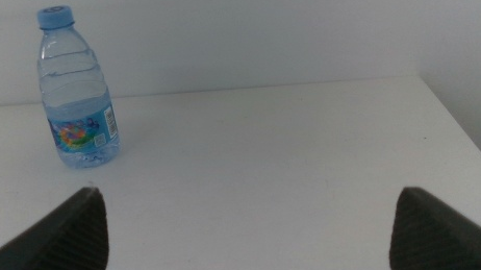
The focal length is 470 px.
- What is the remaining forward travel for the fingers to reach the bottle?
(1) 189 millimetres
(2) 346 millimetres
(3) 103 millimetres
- (2)
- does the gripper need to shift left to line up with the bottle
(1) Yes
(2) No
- (1)
